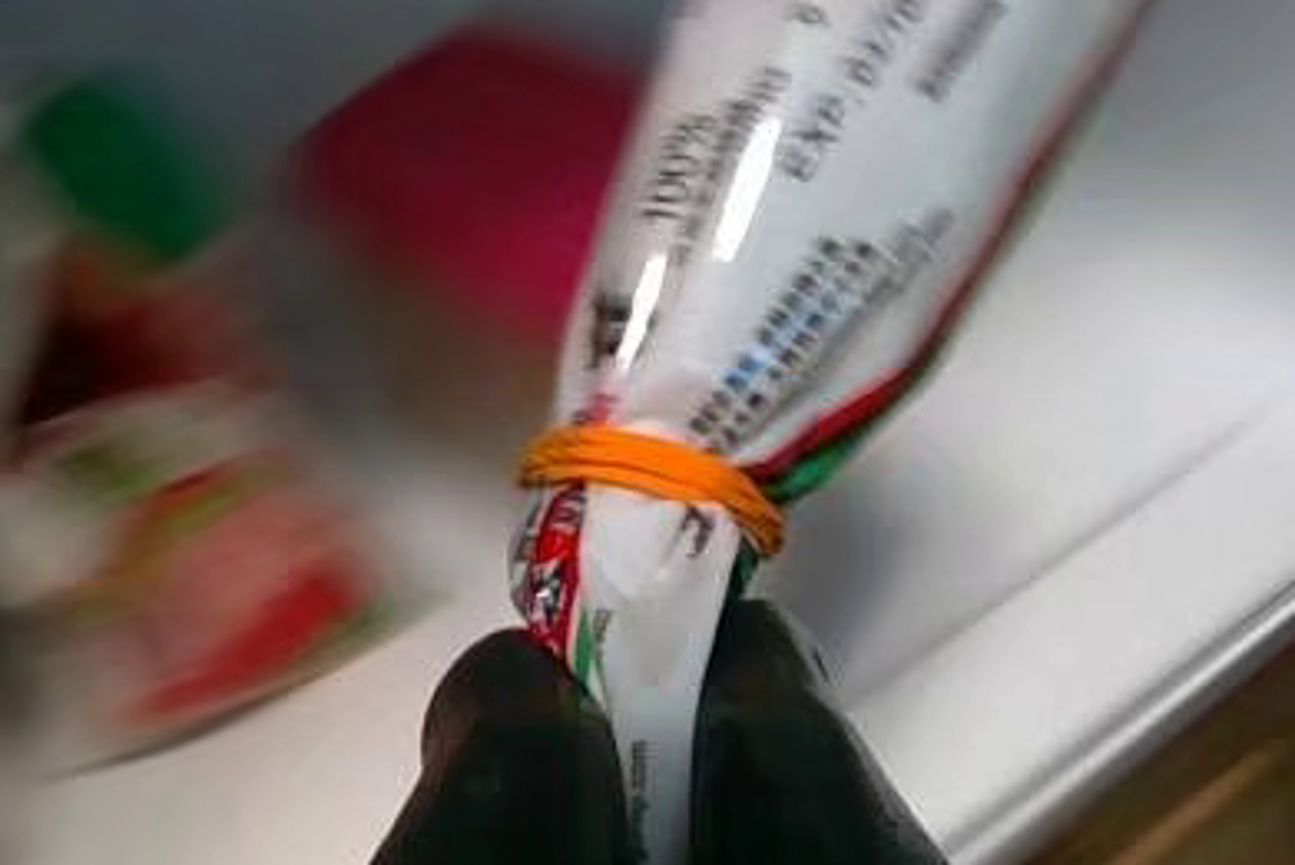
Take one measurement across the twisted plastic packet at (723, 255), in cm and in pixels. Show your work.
True span ~ 2.6 cm
Edges: (608, 199), (929, 357)
Apparent span = sqrt((929 - 608)**2 + (357 - 199)**2) = 358 px
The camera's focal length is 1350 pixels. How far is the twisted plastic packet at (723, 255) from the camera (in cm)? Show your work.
Depth = focal length * true span / apparent span = 1350 * 2.6 / 358 = 9.8 cm
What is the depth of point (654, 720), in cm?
8.3
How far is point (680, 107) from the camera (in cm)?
10.0
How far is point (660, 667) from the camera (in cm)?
8.5
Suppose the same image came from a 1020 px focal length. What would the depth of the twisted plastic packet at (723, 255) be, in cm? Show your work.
Depth = focal length * true span / apparent span = 1020 * 2.6 / 358 = 7.4 cm
